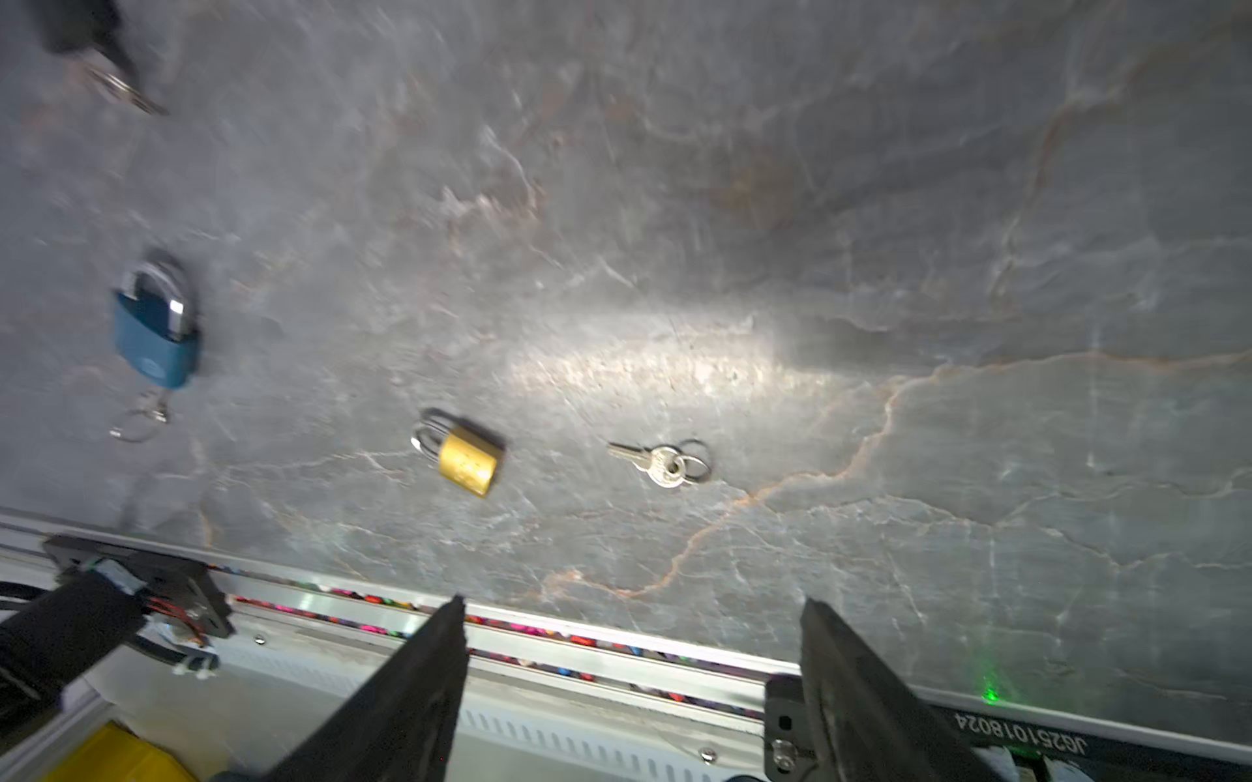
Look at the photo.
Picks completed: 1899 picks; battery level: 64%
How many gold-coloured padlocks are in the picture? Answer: There is one gold-coloured padlock.
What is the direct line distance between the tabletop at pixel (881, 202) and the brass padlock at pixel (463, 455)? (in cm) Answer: 17.4 cm
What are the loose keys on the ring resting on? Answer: They are resting on the grey, veined, marble-like surface.
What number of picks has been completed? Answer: 1899 picks have been completed.
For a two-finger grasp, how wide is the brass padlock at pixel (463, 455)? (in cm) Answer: 2.4 cm
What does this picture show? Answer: A gripper's view of a grey marble-patterned surface with padlocks and keys lying on it, beside a metal rail with some equipment.
